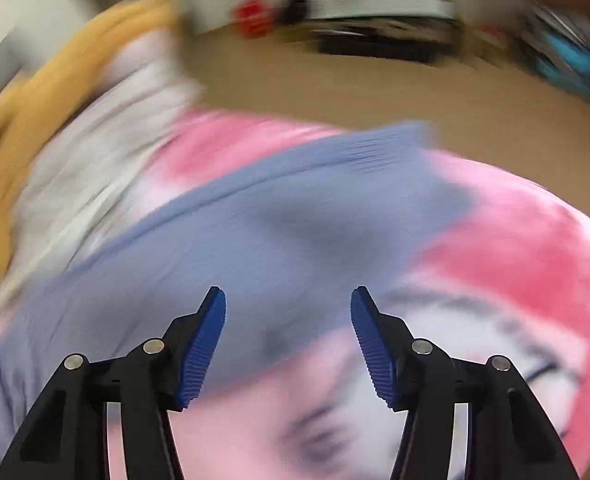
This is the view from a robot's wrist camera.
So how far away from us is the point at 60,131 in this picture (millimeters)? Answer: 247
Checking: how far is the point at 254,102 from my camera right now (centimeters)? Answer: 117.5
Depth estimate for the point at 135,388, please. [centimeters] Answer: 5.6
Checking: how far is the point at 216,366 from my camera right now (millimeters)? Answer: 159
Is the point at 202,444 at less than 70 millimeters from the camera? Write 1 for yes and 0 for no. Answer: 0
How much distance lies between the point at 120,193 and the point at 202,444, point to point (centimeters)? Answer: 29.0
